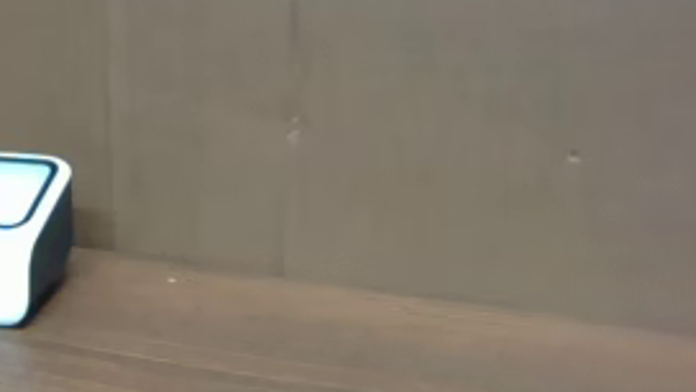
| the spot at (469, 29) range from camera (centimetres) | 58.5 |
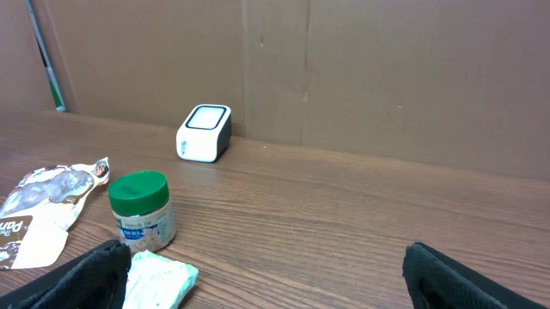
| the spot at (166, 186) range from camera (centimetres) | 33.9 |
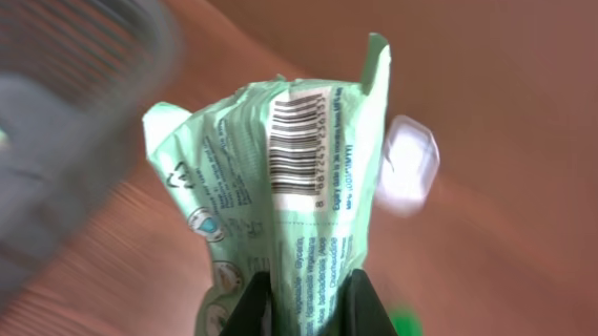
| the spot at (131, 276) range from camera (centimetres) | 43.7 |
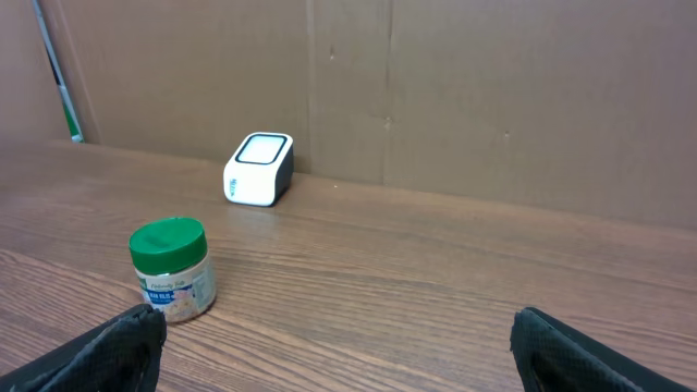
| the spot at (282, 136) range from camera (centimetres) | 61.7 |
